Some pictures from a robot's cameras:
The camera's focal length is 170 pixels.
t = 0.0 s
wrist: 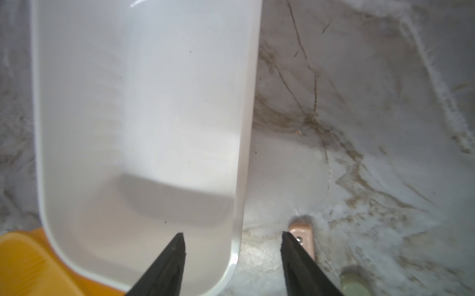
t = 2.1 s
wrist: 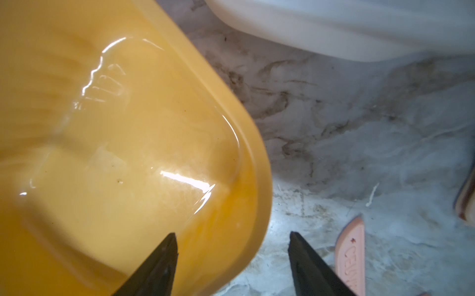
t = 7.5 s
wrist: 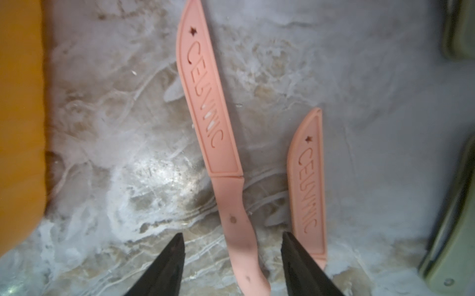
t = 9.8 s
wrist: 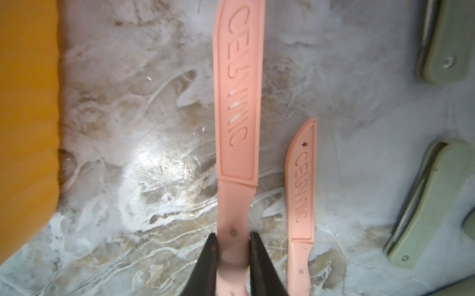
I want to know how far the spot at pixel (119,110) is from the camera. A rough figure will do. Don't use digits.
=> ten centimetres
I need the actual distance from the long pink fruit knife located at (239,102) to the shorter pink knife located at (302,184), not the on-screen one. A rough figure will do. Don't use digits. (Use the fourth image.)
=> seven centimetres
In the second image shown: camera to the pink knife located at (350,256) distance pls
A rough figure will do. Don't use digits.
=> thirteen centimetres
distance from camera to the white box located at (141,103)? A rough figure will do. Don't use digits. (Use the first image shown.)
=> eighteen centimetres
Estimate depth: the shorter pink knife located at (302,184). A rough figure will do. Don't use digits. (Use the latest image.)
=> eleven centimetres
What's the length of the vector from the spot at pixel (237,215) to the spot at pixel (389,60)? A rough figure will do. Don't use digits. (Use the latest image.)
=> twelve centimetres
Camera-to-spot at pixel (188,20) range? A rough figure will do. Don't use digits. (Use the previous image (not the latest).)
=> eight centimetres
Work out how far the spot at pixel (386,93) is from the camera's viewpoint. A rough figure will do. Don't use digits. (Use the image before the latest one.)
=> nine centimetres
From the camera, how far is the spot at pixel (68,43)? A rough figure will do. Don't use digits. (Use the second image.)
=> ten centimetres
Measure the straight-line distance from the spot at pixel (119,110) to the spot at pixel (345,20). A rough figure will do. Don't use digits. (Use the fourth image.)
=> fourteen centimetres
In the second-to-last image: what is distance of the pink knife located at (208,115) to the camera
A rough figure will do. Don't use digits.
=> nine centimetres
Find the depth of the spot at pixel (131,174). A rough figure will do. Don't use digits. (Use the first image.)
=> nineteen centimetres
